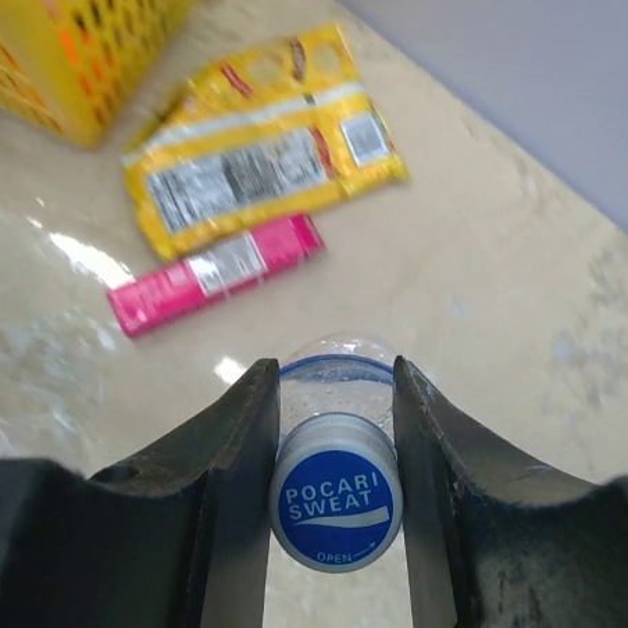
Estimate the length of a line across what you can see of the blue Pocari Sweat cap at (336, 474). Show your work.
Actual size ≈ 3.3 cm
Opposite edges: (336, 413), (336, 571)
Apparent size = 571 - 413 = 158 px
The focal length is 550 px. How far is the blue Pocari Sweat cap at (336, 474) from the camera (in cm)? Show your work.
Distance = focal length · actual size / apparent size = 550 · 3.3 / 158 = 11.5 cm
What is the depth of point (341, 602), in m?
0.428
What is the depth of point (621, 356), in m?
0.521
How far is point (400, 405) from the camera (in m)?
0.125
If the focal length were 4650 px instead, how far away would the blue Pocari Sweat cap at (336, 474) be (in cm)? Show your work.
Distance = focal length · actual size / apparent size = 4650 · 3.3 / 158 = 97.1 cm
